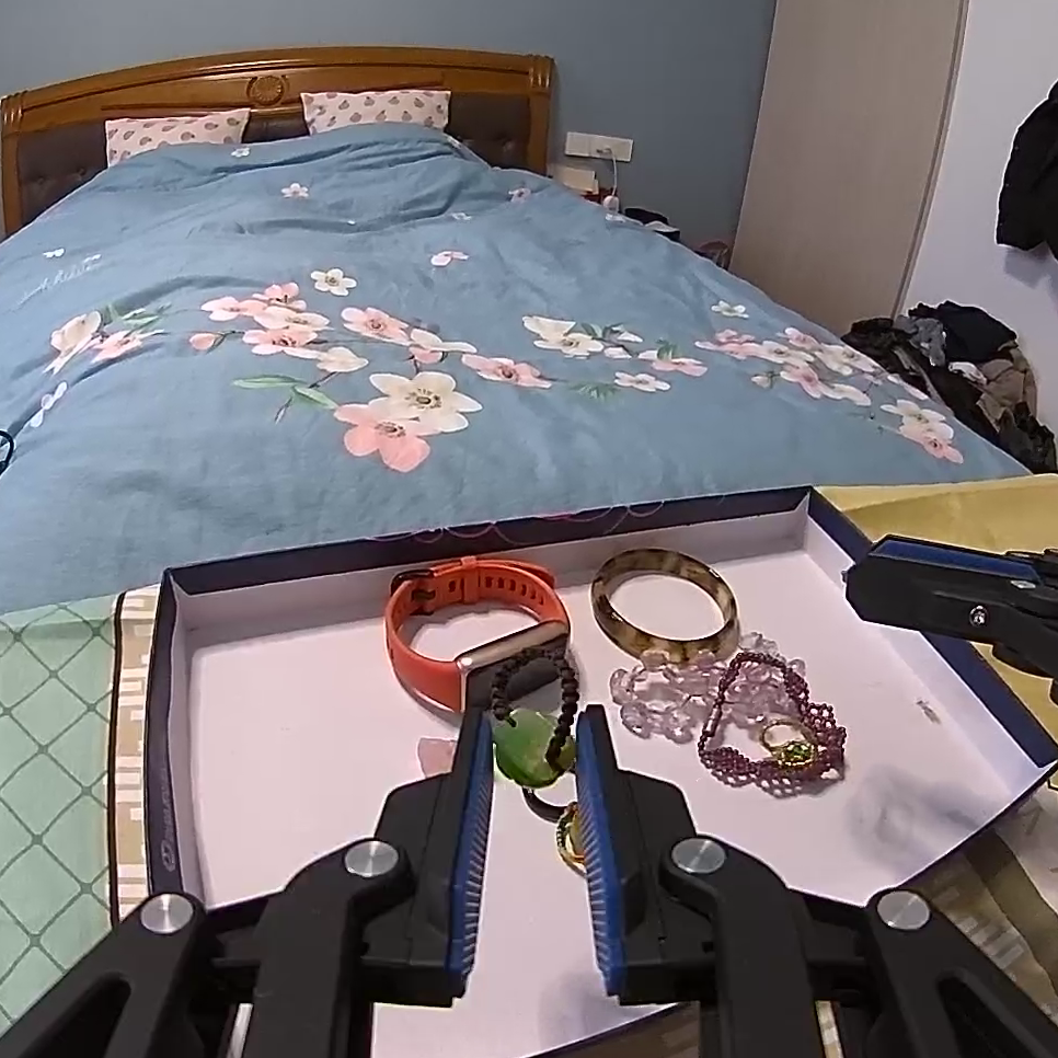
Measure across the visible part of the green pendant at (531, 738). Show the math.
Actual span ≈ 1.5 cm
Endpoints: (529, 710), (537, 788)
Apparent span = √((537 - 529)² + (788 - 710)²) = 78 px
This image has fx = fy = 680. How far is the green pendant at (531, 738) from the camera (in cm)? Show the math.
Distance from the camera = focal length × actual span / apparent span = 680 × 1.5 / 78 = 13.1 cm
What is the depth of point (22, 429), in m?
0.485
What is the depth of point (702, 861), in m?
0.077
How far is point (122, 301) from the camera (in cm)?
64.5
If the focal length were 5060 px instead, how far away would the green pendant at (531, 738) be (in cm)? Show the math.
Distance from the camera = focal length × actual span / apparent span = 5060 × 1.5 / 78 = 97.3 cm
